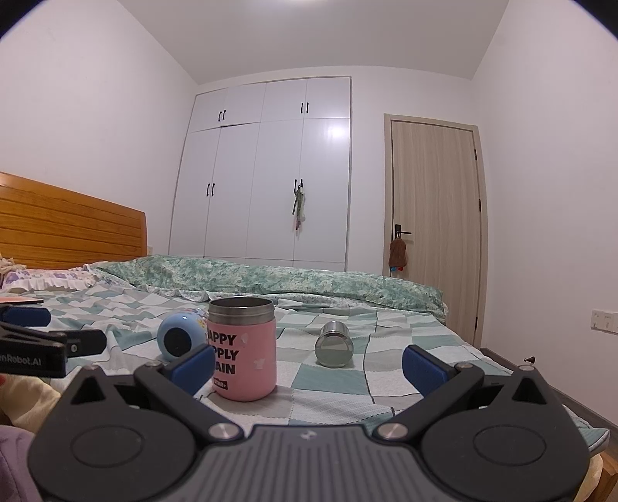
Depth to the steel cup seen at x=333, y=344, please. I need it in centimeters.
Depth: 45.4 cm.
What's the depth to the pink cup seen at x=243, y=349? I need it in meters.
Approximately 0.287 m.
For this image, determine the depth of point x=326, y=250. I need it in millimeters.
The depth is 2309 mm.
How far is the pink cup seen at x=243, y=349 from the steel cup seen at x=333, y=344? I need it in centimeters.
Best guess: 20.1 cm.
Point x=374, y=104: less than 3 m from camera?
yes
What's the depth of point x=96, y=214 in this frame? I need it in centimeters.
154.5 cm or so.
